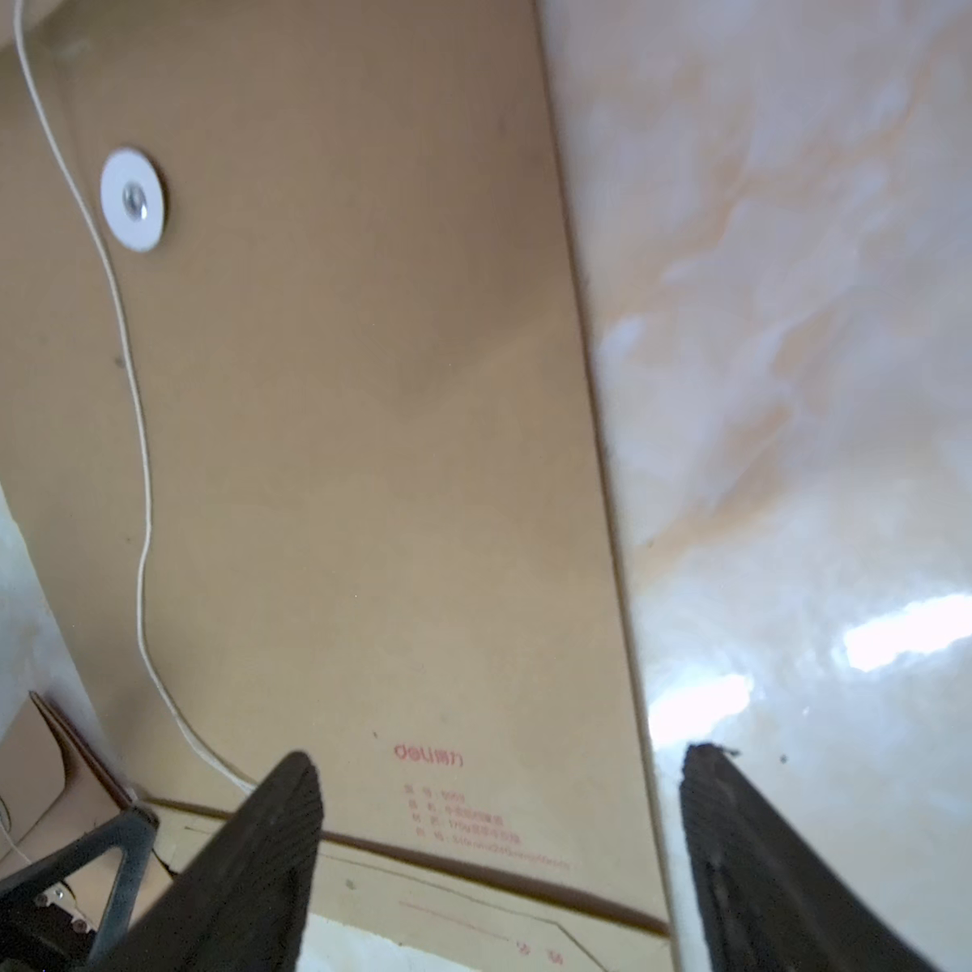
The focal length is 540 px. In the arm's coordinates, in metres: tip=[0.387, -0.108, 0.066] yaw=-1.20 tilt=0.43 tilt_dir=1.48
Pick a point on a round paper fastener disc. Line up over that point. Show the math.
Round paper fastener disc: at (130, 180)
Spot straight below the gripper: (574, 627)
Error right in the picture ≈ -0.130 m
Error up in the picture ≈ 0.103 m
Picture right, in the arm's axes = (cos(yaw), sin(yaw)) = (cos(-1.20), sin(-1.20)) = (0.362, -0.932)
Picture up, in the arm's axes = (-sin(yaw), cos(yaw)) = (0.932, 0.362)
Move = error right · picture right + error up · picture up = -0.130 · (0.362, -0.932) + 0.103 · (0.932, 0.362) = (0.049, 0.158) m
Target = tip + move = (0.387, -0.108) + (0.049, 0.158) = (0.436, 0.050) m
Length of the move = √(0.049² + 0.158²) = 0.165 m
Lined up before moving (within 0.02 m)? 0.165 ≥ 0.02, so no
